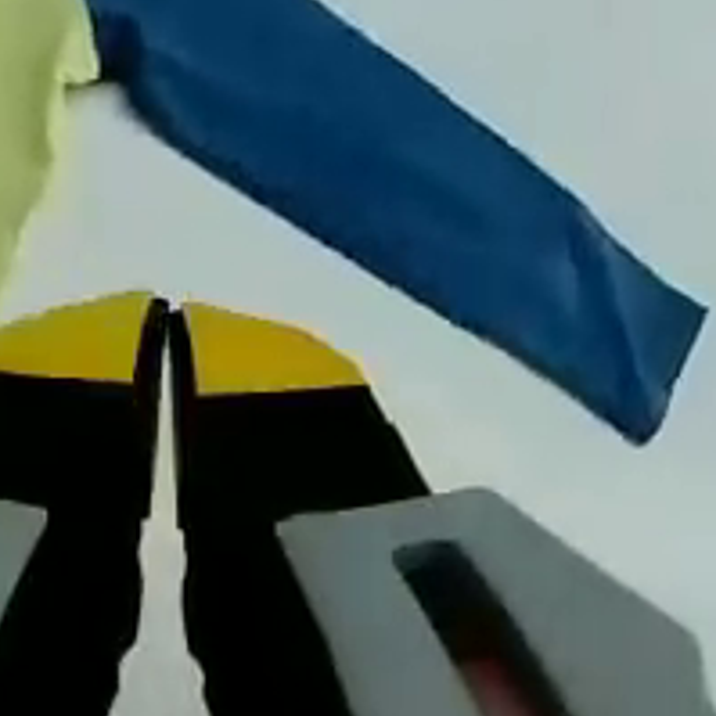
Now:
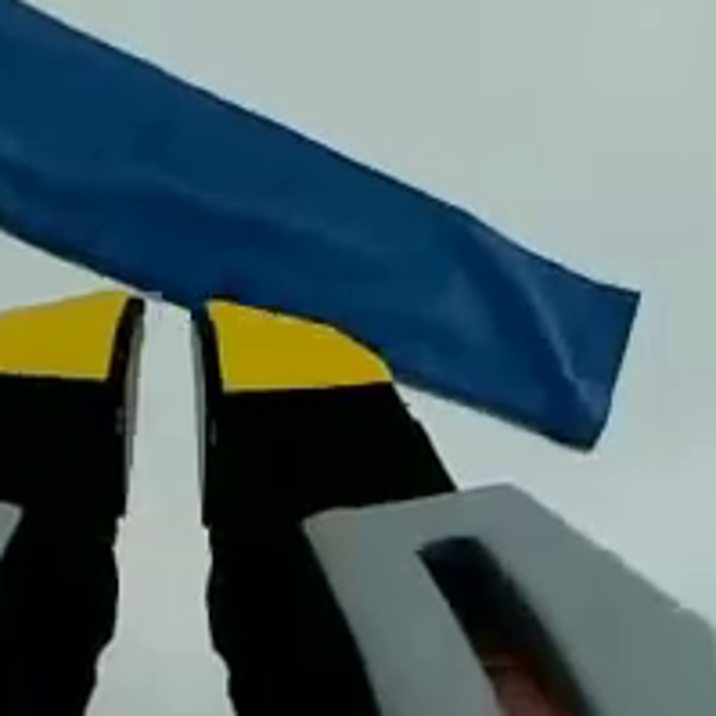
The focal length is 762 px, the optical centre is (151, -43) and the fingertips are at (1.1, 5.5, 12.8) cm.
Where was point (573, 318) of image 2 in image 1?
[647, 317]
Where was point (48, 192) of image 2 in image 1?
[207, 102]
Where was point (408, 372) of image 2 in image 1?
[501, 337]
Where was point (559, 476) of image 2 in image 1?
[610, 466]
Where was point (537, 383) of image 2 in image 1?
[612, 370]
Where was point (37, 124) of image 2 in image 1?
[199, 31]
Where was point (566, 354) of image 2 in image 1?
[638, 350]
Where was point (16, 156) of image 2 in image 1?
[179, 60]
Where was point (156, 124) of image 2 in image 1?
[309, 50]
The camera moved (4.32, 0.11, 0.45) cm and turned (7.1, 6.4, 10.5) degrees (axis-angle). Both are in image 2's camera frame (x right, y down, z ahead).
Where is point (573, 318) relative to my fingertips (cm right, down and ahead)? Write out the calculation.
In image 1: (647, 317)
Lens distortion: too large to triangulate
Estimated depth ≈ 25.4 cm
Right of the camera ≈ 17.5 cm
Down from the camera ≈ 15.0 cm
From the fingertips = (right, down, depth) − fingertips = (17.5, 15.0, 25.4) − (1.1, 5.5, 12.8) = (16.4, 9.5, 12.6) cm
Between the fingers? no
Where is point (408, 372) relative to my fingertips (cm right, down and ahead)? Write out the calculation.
In image 1: (501, 337)
Lens distortion: too large to triangulate
Estimated depth ≈ 23.5 cm
Right of the camera ≈ 9.3 cm
Down from the camera ≈ 15.0 cm
From the fingertips = (right, down, depth) − fingertips = (9.3, 15.0, 23.5) − (1.1, 5.5, 12.8) = (8.2, 9.5, 10.7) cm
Between the fingers? no
